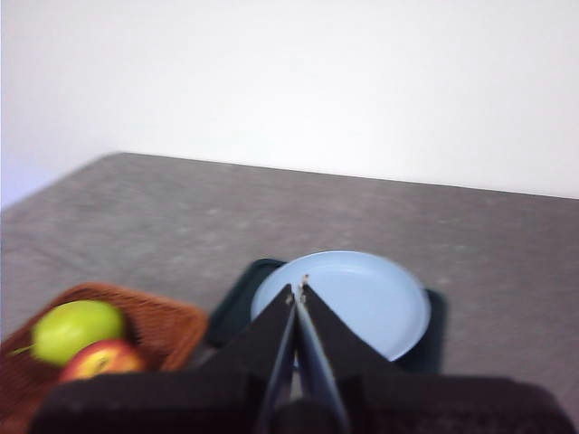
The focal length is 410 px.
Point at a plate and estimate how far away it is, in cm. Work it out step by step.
Pixel: (376, 297)
Edges: (272, 273), (428, 321)
Size in the image = √((428 − 272)² + (321 − 273)²) = 163 px
Actual size ≈ 20.0 cm
Distance from the camera = focal length × actual size / size in the image = 410 × 20.0 / 163 = 50.3 cm
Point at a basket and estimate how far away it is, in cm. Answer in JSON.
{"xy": [166, 327], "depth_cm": 46.0}
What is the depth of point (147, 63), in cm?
88.5
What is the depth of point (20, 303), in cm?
57.5
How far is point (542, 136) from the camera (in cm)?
66.0
